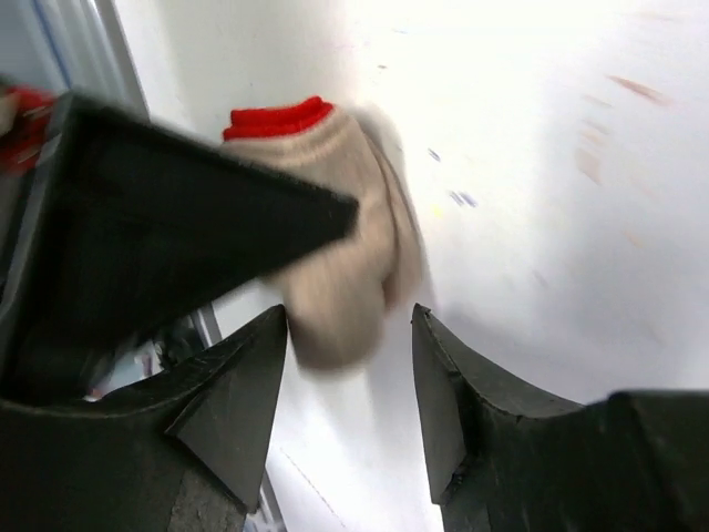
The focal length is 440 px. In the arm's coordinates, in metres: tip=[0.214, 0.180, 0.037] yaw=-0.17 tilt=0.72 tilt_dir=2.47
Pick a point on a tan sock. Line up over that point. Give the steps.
Tan sock: at (340, 290)
Spot straight below the gripper: (347, 317)
Gap right in the picture ≈ 0.002 m
Gap up in the picture ≈ 0.014 m
Picture right, in the arm's axes = (cos(yaw), sin(yaw)) = (cos(-0.17), sin(-0.17)) = (0.986, -0.169)
Picture up, in the arm's axes = (-sin(yaw), cos(yaw)) = (0.169, 0.986)
Move = gap right × picture right + gap up × picture up = 0.002 × (0.986, -0.169) + 0.014 × (0.169, 0.986) = (0.004, 0.013) m
New position = tip + move = (0.214, 0.180) + (0.004, 0.013) = (0.218, 0.193) m
Length of the move = √(0.004² + 0.013²) = 0.014 m
Lined up before moving (within 0.02 m)? 0.014 < 0.02, so yes
